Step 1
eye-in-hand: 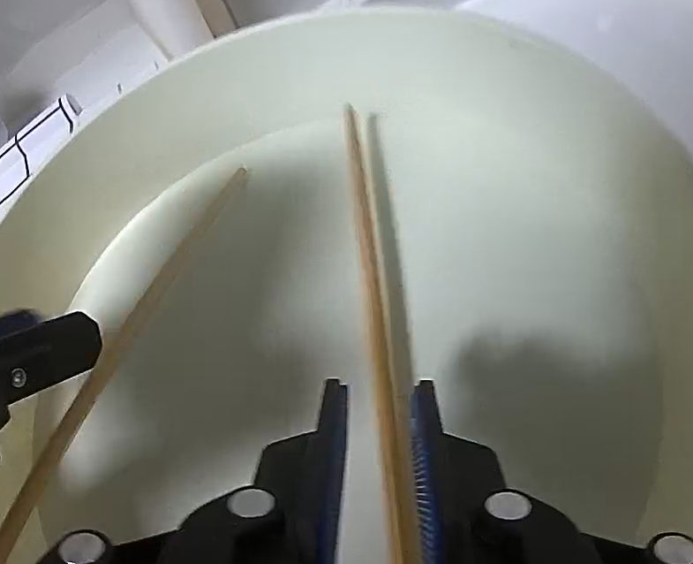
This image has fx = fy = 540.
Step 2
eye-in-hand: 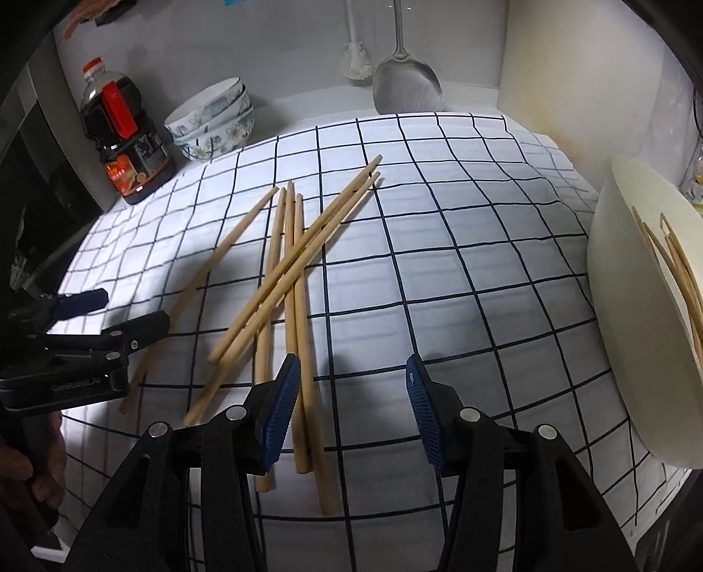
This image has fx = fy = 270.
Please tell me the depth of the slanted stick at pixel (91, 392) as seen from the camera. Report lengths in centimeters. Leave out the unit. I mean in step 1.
21.6
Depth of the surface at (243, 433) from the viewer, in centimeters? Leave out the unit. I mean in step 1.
19.5
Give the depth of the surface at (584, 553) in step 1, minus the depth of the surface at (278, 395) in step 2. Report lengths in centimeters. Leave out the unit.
-2.7
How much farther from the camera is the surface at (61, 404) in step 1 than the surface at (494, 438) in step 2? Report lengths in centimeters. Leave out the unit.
16.3
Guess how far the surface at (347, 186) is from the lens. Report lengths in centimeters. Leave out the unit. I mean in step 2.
22.2
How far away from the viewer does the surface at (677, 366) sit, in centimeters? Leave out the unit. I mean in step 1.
14.5
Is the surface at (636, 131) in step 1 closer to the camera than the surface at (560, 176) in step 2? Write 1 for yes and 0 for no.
1
